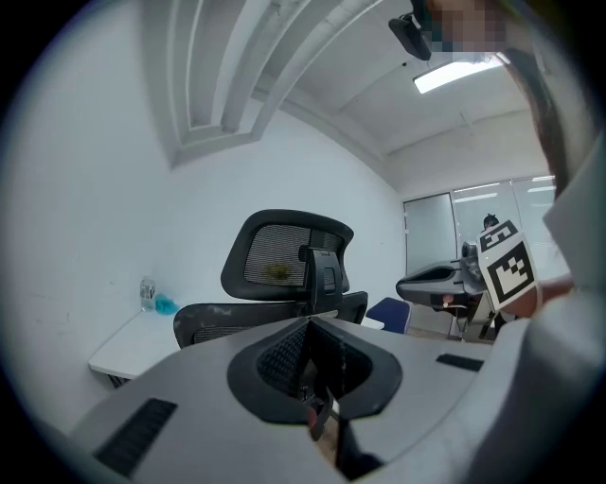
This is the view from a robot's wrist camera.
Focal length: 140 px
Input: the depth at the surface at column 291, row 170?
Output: 96.6 cm
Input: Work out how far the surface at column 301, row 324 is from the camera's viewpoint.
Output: 9.4 cm
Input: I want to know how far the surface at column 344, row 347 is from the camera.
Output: 6.9 cm
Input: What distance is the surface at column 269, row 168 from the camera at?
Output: 87.4 cm
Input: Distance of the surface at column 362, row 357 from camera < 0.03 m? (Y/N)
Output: N
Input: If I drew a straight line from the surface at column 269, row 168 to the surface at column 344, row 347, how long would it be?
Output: 100.4 cm
